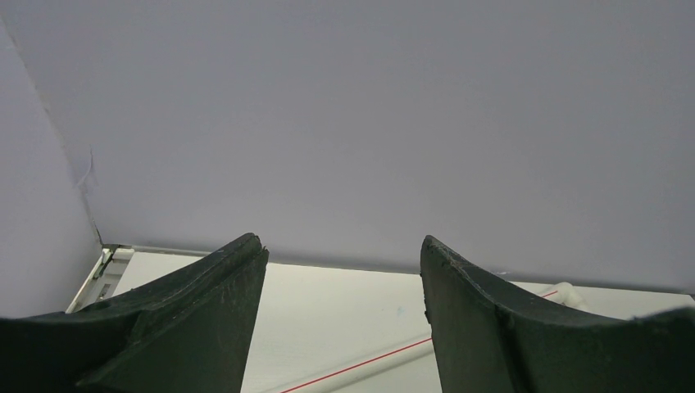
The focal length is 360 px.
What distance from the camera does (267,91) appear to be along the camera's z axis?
0.420 metres

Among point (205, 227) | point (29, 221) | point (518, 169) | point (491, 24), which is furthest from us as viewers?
point (205, 227)

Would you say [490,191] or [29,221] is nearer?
[29,221]

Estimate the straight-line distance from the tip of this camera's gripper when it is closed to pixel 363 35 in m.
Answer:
0.304

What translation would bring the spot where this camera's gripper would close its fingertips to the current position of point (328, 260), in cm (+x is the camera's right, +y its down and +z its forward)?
(-3.8, 9.0, 48.2)

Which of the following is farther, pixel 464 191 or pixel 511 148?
pixel 464 191

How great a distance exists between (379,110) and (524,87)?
0.582ft

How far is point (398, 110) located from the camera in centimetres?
44.4

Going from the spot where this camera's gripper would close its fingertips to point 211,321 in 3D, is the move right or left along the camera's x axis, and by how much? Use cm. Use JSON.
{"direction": "left", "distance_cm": 3.3}

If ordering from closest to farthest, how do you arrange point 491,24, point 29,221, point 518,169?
point 491,24 < point 29,221 < point 518,169

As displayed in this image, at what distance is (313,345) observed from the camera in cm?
51.1

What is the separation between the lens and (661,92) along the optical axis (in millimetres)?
441

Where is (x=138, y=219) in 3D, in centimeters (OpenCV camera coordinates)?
(-33.4, 2.8, 54.9)

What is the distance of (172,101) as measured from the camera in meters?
0.423

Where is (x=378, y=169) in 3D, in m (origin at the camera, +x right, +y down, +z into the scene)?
(0.036, -0.044, 0.504)

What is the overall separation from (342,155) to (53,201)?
381mm

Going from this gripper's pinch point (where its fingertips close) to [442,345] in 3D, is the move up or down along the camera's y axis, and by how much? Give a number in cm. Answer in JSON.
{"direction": "down", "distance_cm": 2.8}

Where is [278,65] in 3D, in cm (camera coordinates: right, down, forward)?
(-8.4, -15.3, 40.1)

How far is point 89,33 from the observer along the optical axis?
369 mm

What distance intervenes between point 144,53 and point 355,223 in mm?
359

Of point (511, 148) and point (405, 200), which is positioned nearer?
point (511, 148)

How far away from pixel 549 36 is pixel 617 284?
0.585 m

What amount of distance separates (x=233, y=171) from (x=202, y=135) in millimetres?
64

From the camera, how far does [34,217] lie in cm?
42.6

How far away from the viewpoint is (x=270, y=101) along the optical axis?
429mm

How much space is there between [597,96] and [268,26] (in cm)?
40.5

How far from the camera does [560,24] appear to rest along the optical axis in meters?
0.381
